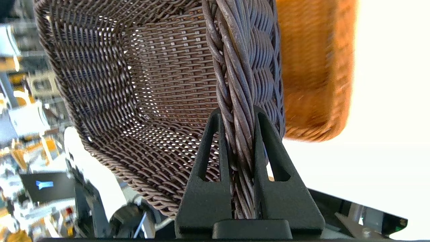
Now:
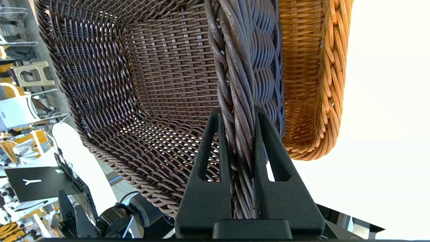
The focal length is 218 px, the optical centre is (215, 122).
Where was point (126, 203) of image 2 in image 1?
[138, 203]
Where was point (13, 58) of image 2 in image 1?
[26, 70]
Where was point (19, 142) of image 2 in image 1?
[30, 151]
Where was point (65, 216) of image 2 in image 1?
[81, 213]
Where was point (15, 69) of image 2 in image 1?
[28, 80]
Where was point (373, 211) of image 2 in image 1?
[385, 201]
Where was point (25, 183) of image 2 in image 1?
[39, 187]
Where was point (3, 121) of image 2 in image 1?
[14, 129]
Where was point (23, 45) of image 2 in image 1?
[35, 58]
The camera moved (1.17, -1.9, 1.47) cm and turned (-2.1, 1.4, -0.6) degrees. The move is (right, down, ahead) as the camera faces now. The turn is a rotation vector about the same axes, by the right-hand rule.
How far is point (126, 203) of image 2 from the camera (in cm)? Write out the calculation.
Match in image 1: (138, 203)
Lens distortion: small
Corrected for the turn = (138, 203) rotated by (2.1, -1.4, 0.6) degrees = (132, 194)
Parallax in y = 194 - 203 = -9 px, too small to triangulate
Depth by eye ≈ 54.2 cm
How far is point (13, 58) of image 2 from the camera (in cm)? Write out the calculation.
Match in image 1: (26, 70)
Lens distortion: small
Corrected for the turn = (26, 70) rotated by (2.1, -1.4, 0.6) degrees = (15, 58)
Parallax in x = 15 - 13 = 2 px, too small to triangulate
Depth by eye ≈ 314.0 cm
